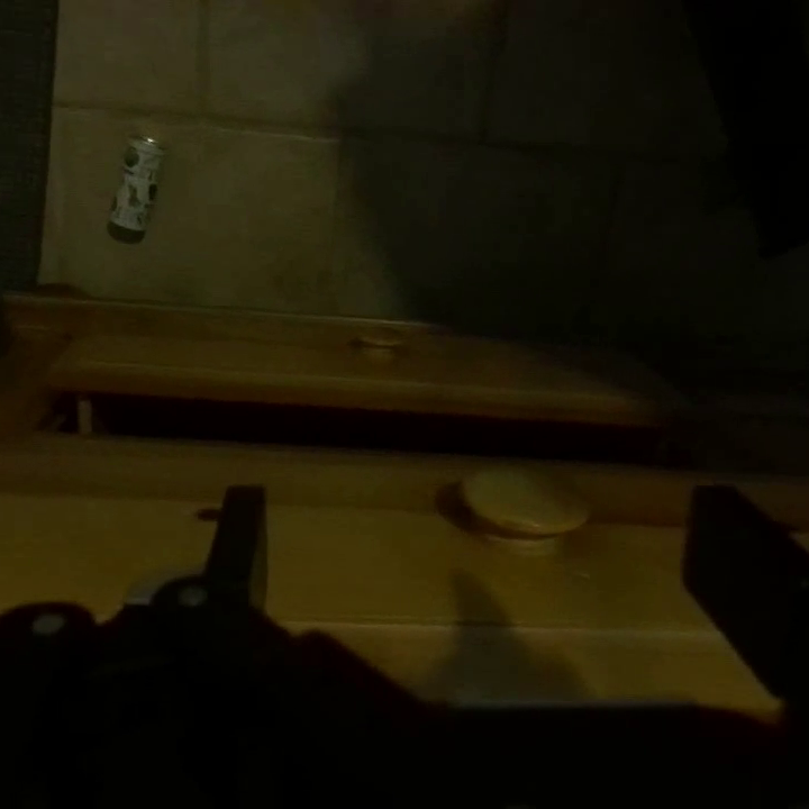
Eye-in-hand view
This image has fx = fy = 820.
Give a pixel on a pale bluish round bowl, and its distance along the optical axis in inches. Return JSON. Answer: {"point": null, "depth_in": null}
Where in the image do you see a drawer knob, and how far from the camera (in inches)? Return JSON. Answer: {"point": [523, 501], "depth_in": 11}
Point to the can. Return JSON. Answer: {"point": [136, 187]}
